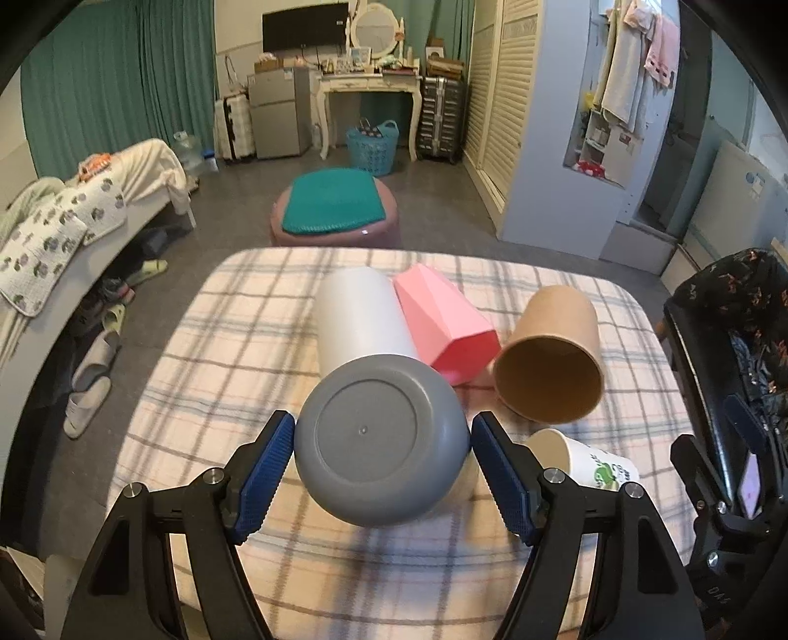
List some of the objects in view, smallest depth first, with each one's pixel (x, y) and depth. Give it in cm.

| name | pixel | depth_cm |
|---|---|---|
| white paper cup | [589, 466] | 13.3 |
| pink plastic vase | [448, 334] | 20.1 |
| white cylinder | [358, 313] | 20.4 |
| brown cardboard cup | [549, 370] | 24.8 |
| pink round stool | [385, 233] | 51.1 |
| blue laundry basket | [375, 156] | 166.2 |
| gray mini fridge | [279, 99] | 172.4 |
| black suitcase | [440, 132] | 186.0 |

